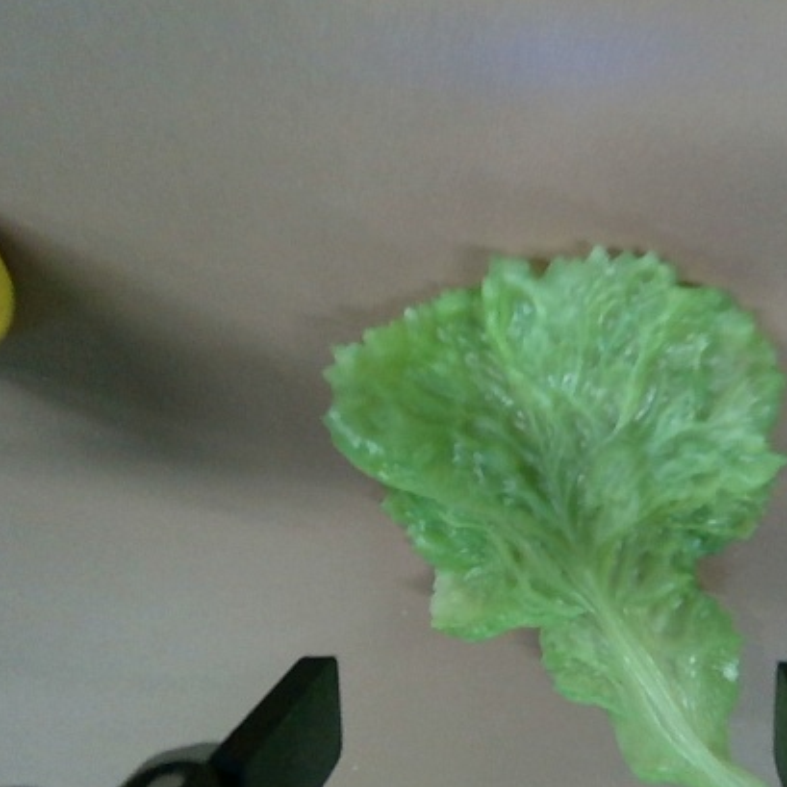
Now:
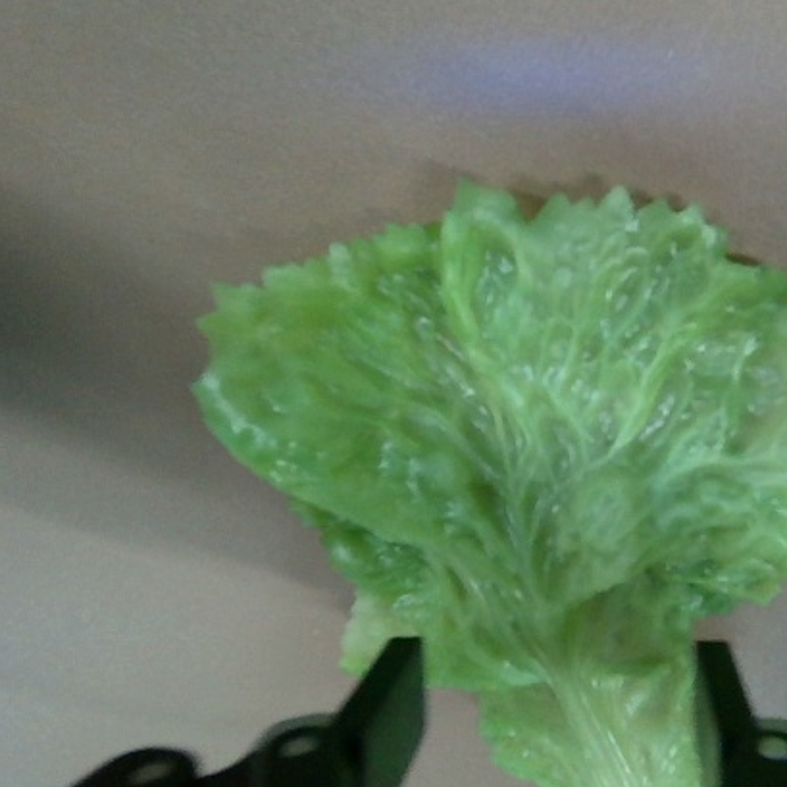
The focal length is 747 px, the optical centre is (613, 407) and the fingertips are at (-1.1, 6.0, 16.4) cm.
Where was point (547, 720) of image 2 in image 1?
[593, 644]
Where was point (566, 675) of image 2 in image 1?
[603, 604]
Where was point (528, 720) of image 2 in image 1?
[579, 649]
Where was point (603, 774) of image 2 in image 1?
[640, 676]
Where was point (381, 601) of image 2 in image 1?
[456, 575]
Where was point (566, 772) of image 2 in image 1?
[613, 687]
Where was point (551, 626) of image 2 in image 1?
[587, 566]
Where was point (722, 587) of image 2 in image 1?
[713, 529]
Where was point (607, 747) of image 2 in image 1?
[640, 655]
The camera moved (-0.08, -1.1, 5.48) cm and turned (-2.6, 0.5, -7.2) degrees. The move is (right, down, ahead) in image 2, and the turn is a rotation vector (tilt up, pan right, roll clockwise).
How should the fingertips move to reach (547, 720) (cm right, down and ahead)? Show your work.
Same point in image 1: (593, 644)
Lens distortion: small
Without the rotation = (593, 644) rotated by (2.6, -0.5, 7.2) degrees = (560, 603)
Disparity in y = 603 - 720 = -117 px
Pixels from centre = 603 - 407 = 196 px
Depth = (focal length * move down - pixels from centre * move ahead) / disparity = (747 * (-1.1) - 196 * 5.48) / (-117) = (-821.7 - 1074.08) / (-117) = -1895.78 / (-117) = 16.2 cm
Right of the camera = (x - centre x) * depth / focal length = (547 - 613) * 16.2 / 747 = -1.4 cm
Down from the camera = (y - centre y) * depth / focal length = (720 - 407) * 16.2 / 747 = 6.8 cm
Offset = (right, down, depth) - fingertips = (-1.4, 6.8, 16.2) - (-1.1, 6.0, 16.4) = (-0.3, 0.8, -0.2) cm
Would closing now pinch that exact spot? yes
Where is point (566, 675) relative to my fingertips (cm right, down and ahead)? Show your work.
Same point in image 1: (603, 604)
Lens distortion: small
Without the rotation = (603, 604) rotated by (2.6, -0.5, 7.2) degrees = (574, 565)
Disparity in y = 565 - 675 = -110 px
Pixels from centre = 565 - 407 = 158 px
Depth = (focal length * move down - pixels from centre * move ahead) / disparity = (747 * (-1.1) - 158 * 5.48) / (-110) = (-821.7 - 865.84) / (-110) = -1687.54 / (-110) = 15.3 cm
Right of the camera = (x - centre x) * depth / focal length = (566 - 613) * 15.3 / 747 = -1.0 cm
Down from the camera = (y - centre y) * depth / focal length = (675 - 407) * 15.3 / 747 = 5.5 cm
Offset = (right, down, depth) - fingertips = (-1.0, 5.5, 15.3) - (-1.1, 6.0, 16.4) = (0.1, -0.5, -1.1) cm
Would closing now pinch that exact spot? yes
